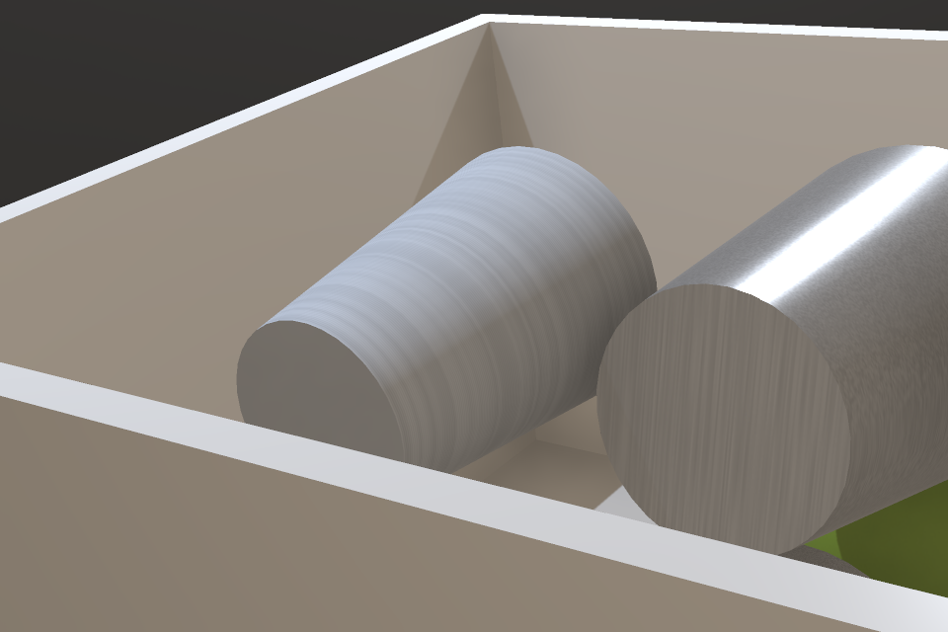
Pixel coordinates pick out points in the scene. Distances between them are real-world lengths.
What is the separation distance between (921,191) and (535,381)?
107 millimetres

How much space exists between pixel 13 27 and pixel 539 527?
0.73m

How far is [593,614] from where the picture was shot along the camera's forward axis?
0.23 metres

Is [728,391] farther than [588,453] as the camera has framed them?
No

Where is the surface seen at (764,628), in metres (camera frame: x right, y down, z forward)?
(0.039, 0.042, 0.216)

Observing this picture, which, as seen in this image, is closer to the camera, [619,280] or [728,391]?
[728,391]

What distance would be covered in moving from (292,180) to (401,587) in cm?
26.0

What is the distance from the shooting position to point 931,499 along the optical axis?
0.42 metres

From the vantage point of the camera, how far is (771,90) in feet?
1.68

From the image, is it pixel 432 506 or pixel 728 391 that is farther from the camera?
pixel 728 391

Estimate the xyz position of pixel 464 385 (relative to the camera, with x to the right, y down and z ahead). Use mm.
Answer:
(-2, 14, 329)

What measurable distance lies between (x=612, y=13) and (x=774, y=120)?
0.44m

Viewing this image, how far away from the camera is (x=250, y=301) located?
49.2 centimetres

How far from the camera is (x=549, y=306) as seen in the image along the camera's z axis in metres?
0.35

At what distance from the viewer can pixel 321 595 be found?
0.893 ft

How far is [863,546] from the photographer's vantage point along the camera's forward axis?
427 millimetres

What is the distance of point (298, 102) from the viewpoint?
1.630 feet
